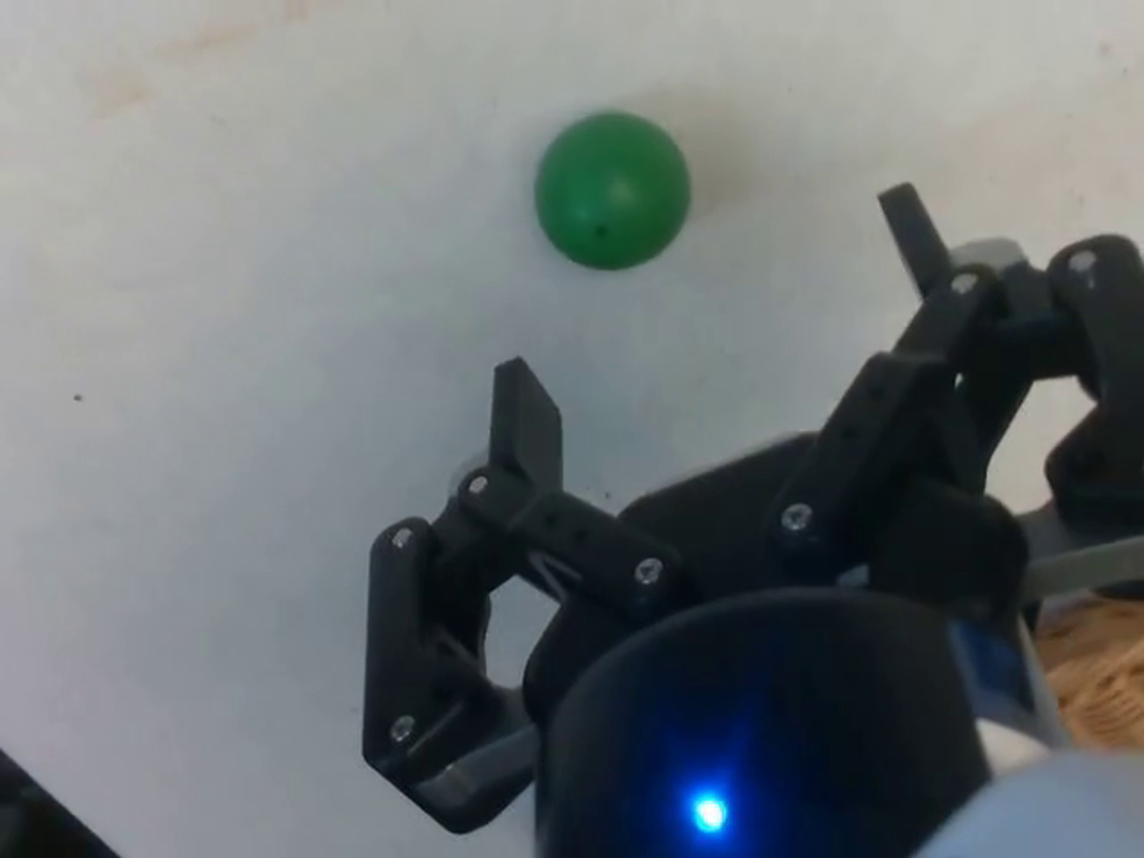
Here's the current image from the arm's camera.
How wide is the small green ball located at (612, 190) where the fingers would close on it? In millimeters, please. 42 mm.
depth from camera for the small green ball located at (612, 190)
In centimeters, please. 28.6 cm.
